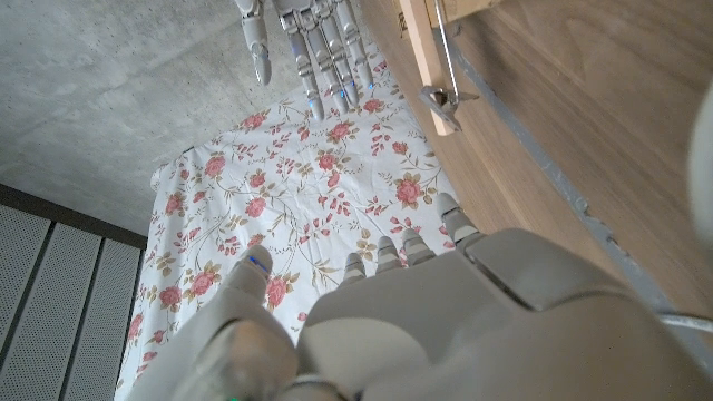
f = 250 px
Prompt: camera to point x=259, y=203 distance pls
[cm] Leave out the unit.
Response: 69.4

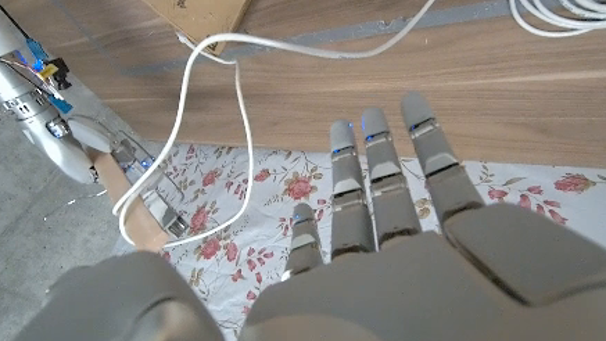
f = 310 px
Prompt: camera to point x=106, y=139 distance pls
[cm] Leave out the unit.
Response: 44.9

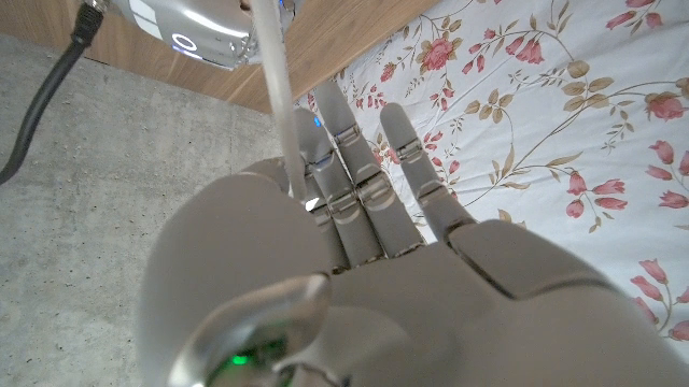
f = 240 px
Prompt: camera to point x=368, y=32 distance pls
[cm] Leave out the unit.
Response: 53.5

